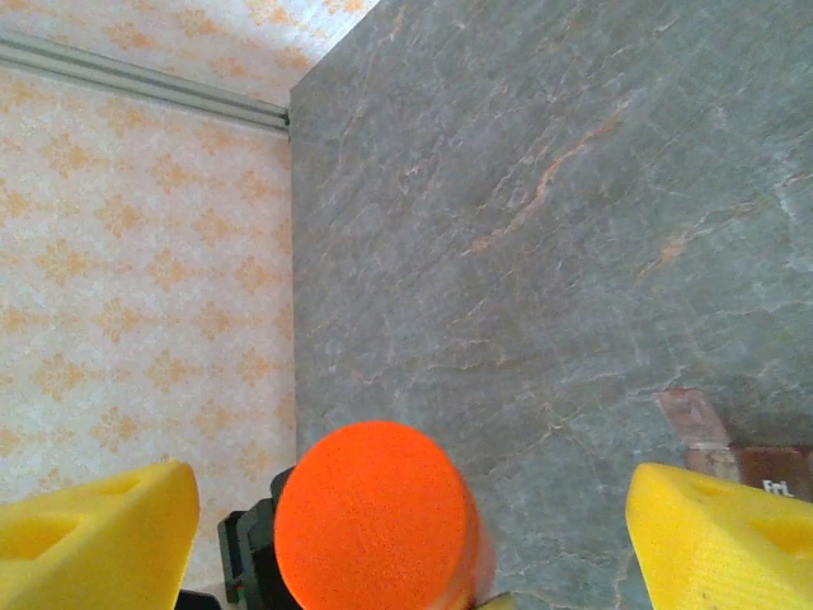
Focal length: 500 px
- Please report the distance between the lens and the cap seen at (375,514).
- 12.3 cm.
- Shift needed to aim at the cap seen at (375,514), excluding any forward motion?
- Left 0.9 cm; down 2.9 cm.
